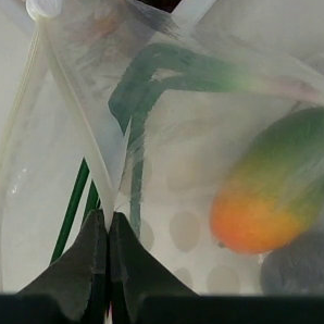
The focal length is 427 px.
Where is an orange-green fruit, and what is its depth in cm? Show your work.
Location: (272, 184)
Edge pixels: (244, 154), (323, 201)
Size in pixels = √((323 - 244)² + (201 - 154)²) = 92 px
True size ≈ 6.0 cm
Depth = focal length × true size / size in pixels = 427 × 6.0 / 92 = 27.8 cm
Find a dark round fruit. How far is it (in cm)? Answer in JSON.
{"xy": [315, 265], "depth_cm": 30.9}
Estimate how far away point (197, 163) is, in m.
0.344
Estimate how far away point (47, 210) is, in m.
0.430
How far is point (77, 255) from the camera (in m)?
0.101
